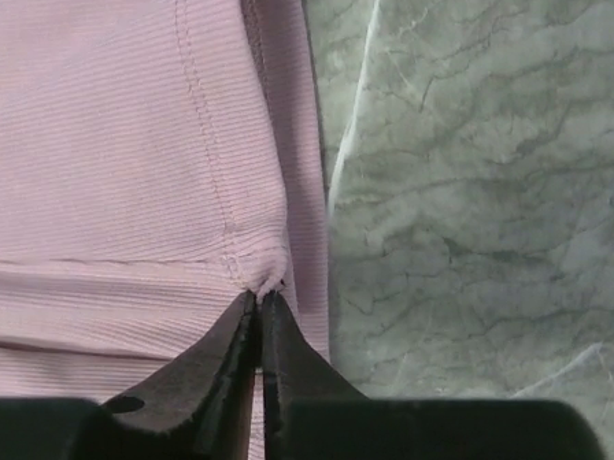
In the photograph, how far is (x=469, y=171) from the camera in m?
0.148

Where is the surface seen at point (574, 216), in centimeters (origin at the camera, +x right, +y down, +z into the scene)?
(7.1, -0.3, 14.6)

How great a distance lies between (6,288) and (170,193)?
78mm

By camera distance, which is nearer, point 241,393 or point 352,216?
point 241,393

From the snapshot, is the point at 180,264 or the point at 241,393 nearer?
the point at 241,393

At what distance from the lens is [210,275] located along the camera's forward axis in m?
0.162

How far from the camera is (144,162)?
0.153m

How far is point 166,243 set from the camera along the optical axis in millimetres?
161

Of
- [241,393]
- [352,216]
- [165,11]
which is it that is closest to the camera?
[241,393]

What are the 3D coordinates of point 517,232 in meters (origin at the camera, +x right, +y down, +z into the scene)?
(0.057, 0.001, 0.150)

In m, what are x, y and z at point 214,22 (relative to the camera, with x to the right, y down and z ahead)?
(-0.023, -0.051, 0.133)

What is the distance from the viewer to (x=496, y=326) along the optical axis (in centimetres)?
15.9

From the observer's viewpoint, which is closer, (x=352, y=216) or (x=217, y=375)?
(x=217, y=375)

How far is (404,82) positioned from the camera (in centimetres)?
14.4

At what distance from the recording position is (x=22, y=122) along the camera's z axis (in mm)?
158

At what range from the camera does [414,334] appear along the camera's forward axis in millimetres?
164

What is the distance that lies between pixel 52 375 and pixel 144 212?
0.252ft

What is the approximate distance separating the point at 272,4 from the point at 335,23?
1.7 cm

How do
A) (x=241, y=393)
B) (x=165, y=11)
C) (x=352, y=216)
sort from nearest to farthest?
(x=241, y=393)
(x=165, y=11)
(x=352, y=216)

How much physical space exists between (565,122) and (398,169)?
0.043 m

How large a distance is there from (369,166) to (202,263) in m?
0.057

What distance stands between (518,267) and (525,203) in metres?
0.019

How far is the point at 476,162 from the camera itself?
14.7cm
